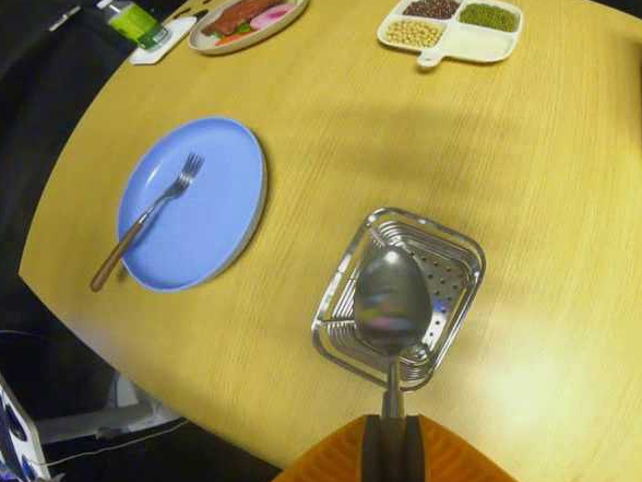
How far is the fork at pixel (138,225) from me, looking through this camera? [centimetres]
36.0cm

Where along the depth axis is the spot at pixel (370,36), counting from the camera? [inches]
14.6in

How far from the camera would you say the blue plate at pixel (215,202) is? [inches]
14.3in

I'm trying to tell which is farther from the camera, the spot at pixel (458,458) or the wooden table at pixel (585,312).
the wooden table at pixel (585,312)

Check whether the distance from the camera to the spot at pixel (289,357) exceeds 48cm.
no

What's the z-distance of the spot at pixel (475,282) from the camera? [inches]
9.8in

